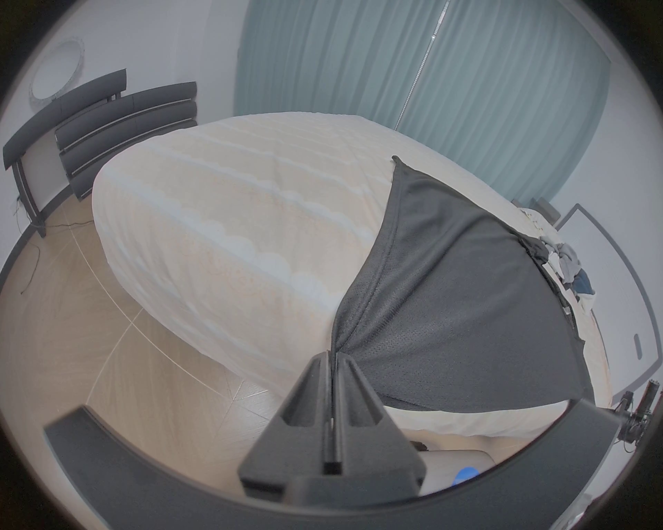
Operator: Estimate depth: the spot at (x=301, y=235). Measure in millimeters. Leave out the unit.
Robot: 138
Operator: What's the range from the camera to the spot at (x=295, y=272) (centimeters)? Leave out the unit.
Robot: 11.8
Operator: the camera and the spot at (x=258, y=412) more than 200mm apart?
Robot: Yes
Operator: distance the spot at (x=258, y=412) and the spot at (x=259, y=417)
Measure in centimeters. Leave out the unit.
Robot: 1.2
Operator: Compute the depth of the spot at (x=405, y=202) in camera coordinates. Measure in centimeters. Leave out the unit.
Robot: 22.3
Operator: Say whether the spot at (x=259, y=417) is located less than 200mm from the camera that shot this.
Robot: No
